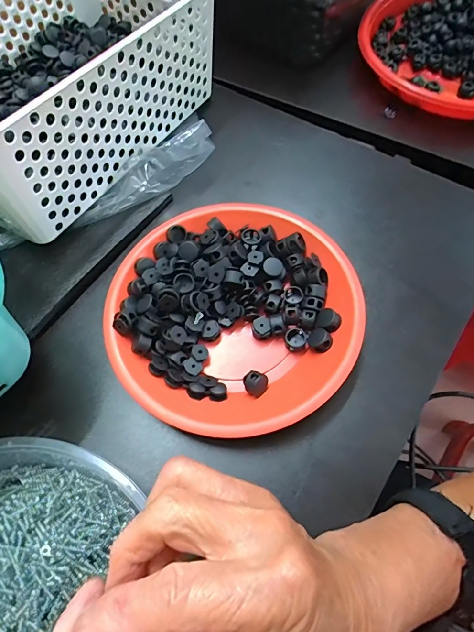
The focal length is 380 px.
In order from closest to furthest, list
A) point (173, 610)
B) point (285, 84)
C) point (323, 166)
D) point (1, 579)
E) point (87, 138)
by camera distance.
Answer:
1. point (173, 610)
2. point (1, 579)
3. point (87, 138)
4. point (323, 166)
5. point (285, 84)

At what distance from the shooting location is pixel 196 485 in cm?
17.7

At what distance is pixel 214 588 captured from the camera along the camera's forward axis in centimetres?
13.6

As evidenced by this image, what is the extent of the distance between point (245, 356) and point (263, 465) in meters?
0.083

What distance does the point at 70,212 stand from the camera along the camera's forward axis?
0.335 meters

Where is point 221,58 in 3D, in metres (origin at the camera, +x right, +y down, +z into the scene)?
(-0.019, -0.314, 0.464)

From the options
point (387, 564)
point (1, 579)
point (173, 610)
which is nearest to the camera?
point (173, 610)

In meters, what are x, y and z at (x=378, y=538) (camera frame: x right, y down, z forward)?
(0.078, 0.122, 0.209)

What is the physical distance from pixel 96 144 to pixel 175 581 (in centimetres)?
31.9

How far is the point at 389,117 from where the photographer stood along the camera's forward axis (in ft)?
1.324

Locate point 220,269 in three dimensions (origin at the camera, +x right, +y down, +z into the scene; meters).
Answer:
(-0.013, -0.036, 0.299)

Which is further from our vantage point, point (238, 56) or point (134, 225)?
point (238, 56)

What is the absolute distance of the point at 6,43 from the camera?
38.9cm

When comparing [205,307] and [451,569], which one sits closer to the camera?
[451,569]

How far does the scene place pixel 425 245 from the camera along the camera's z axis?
12.96 inches

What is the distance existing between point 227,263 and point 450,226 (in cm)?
19.9

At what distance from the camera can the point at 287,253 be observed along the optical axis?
12.55 inches

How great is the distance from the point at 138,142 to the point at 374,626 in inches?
15.62

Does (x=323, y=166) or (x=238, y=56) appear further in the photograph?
(x=238, y=56)

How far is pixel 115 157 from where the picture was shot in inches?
13.81

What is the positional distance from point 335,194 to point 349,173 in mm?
27

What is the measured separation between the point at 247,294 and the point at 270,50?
308 millimetres

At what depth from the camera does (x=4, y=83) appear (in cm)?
37.7
